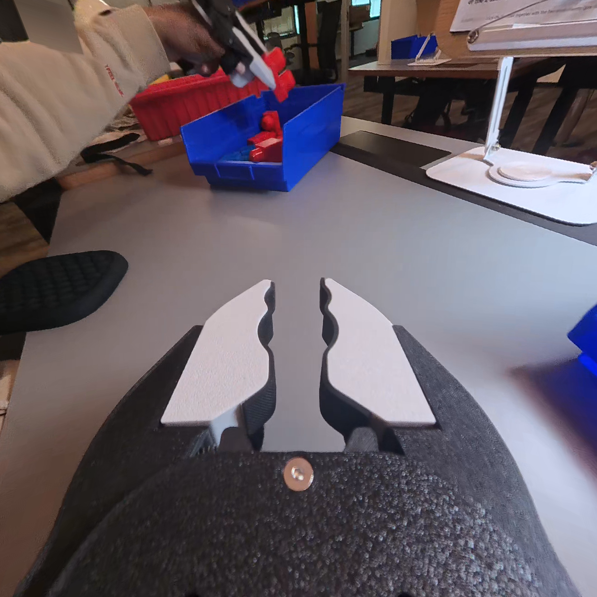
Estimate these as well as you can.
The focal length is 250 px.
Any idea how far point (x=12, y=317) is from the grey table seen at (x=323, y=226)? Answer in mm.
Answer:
382 mm
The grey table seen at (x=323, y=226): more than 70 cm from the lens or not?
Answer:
no
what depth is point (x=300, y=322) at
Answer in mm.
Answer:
244 mm
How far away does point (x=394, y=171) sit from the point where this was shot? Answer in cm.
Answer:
44.3 cm
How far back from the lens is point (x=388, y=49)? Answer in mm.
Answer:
4006 mm
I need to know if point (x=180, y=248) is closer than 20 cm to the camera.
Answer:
no
